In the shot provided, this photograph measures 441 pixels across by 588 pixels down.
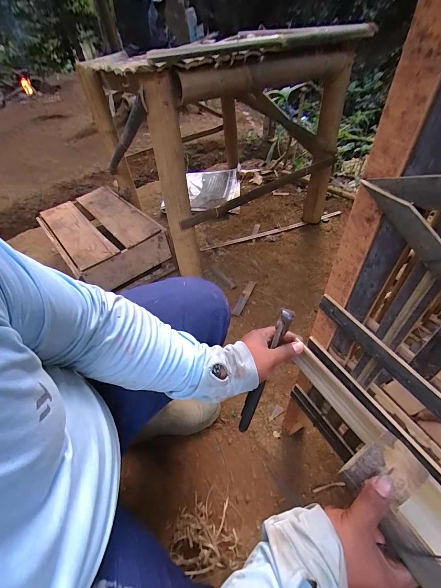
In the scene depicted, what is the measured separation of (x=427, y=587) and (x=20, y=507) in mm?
362

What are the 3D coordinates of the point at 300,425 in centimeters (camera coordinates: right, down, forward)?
(20.4, 33.5, 69.7)

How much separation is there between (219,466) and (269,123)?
8.447 ft

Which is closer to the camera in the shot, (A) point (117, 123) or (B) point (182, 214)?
(B) point (182, 214)

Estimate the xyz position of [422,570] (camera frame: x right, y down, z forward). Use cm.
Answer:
(19.1, 26.2, 25.7)

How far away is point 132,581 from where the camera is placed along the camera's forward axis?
307 mm

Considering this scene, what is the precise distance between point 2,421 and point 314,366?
371 millimetres

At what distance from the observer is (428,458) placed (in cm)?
31.5

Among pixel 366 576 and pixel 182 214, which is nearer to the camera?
pixel 366 576

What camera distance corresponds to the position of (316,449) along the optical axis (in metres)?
0.674

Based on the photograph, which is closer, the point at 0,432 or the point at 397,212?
the point at 0,432

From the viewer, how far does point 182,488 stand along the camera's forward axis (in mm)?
623

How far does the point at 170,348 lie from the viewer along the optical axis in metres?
0.356

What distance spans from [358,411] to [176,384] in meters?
0.249

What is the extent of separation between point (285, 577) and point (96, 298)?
1.089 ft

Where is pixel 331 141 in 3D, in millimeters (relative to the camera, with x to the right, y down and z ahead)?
(436, -596, 1065)

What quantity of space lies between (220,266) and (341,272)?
849 mm

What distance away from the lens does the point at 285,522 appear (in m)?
0.293

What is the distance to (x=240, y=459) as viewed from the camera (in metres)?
0.674

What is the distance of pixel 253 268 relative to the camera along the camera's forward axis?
111.4 cm

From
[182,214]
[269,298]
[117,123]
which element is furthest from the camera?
[117,123]

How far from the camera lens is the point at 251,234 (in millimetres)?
1252

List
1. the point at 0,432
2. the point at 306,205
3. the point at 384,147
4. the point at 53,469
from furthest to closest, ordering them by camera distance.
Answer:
1. the point at 306,205
2. the point at 384,147
3. the point at 53,469
4. the point at 0,432
